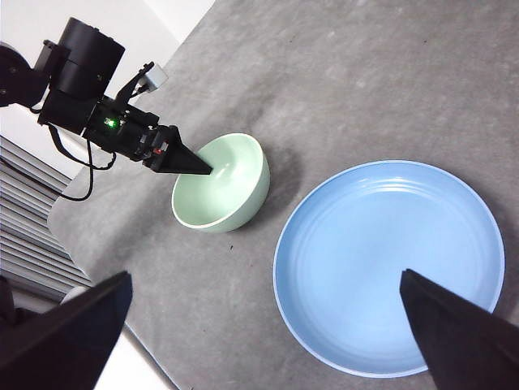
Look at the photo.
Question: Distance of the green bowl at (216, 202) from the gripper fingertips?
A) 19.0 centimetres
B) 38.1 centimetres
C) 76.4 centimetres
Answer: B) 38.1 centimetres

Question: Tell me whether the jaws would still fall short of the blue plate at (383, 218) once pushed 10 centimetres along their axis.
A) Yes
B) No
Answer: A) Yes

Question: How far sideways must you move the gripper to be aligned with the blue plate at (383, 218)?
A) right 11.4 centimetres
B) left 11.4 centimetres
Answer: A) right 11.4 centimetres

